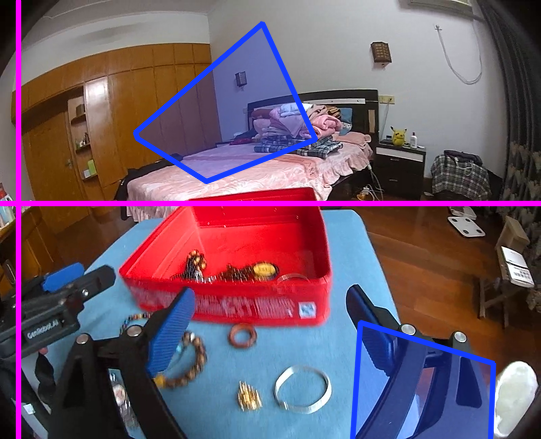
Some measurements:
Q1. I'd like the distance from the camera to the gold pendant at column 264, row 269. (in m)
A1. 0.272 meters

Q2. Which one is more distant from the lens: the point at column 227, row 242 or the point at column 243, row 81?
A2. the point at column 243, row 81

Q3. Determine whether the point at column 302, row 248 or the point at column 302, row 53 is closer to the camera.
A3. the point at column 302, row 248

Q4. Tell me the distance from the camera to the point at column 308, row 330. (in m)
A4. 0.193 meters

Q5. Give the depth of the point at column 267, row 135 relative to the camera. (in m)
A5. 1.427 meters

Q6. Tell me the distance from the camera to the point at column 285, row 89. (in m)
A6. 2.296 meters

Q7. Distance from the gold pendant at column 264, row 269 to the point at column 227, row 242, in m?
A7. 0.113 meters

